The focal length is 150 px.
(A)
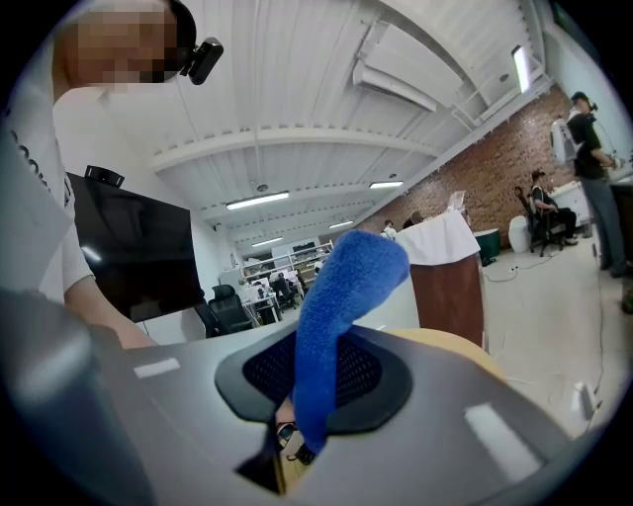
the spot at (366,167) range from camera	3.0 meters.
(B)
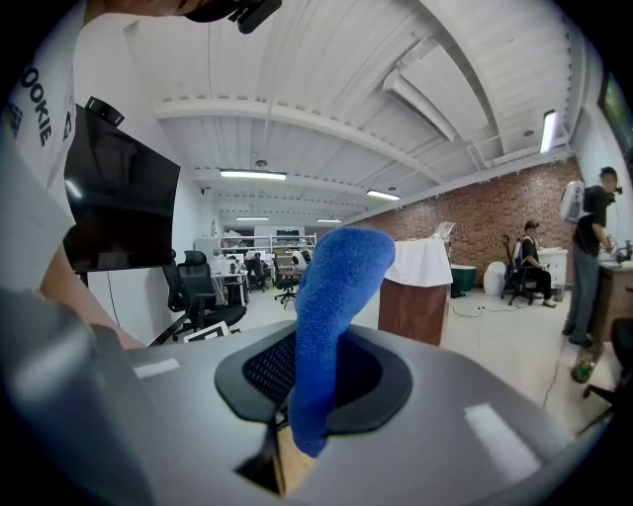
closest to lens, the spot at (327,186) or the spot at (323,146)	The spot at (323,146).
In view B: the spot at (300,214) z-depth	4.8 meters.
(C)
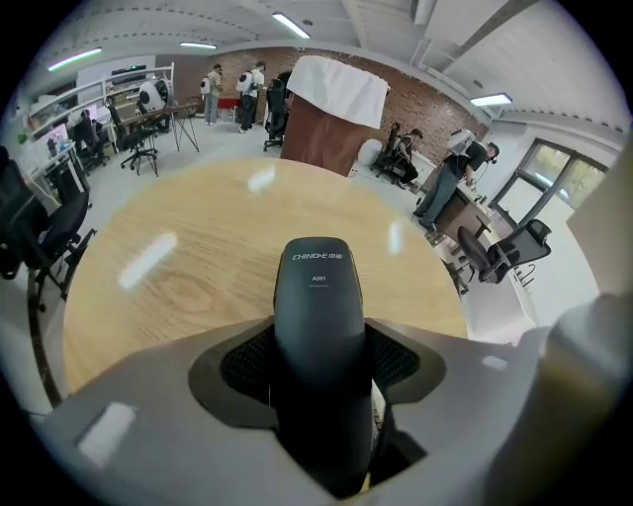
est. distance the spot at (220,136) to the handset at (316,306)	3.8 meters.
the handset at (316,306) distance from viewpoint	0.1 meters.
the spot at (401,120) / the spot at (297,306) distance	4.2 meters.
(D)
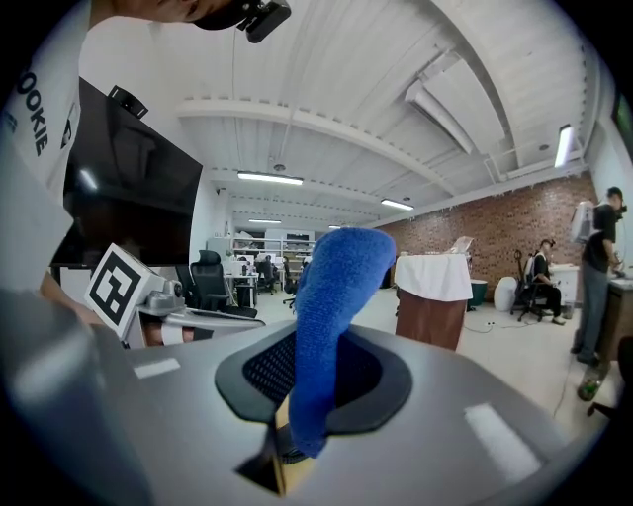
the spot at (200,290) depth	1.3 meters.
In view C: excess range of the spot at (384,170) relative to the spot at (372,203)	2.5 meters.
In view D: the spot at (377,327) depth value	2.1 meters.
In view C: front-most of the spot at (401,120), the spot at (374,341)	The spot at (374,341).
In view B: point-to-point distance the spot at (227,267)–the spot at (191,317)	1.3 meters.
